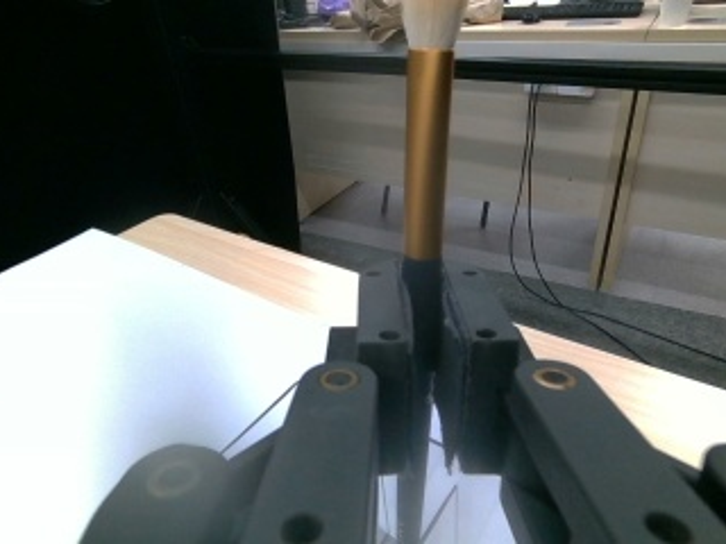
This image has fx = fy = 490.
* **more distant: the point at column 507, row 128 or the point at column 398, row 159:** point at column 398, row 159
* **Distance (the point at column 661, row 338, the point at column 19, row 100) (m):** 1.69
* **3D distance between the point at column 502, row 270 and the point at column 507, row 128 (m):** 0.50
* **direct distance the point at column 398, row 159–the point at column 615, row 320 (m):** 0.83
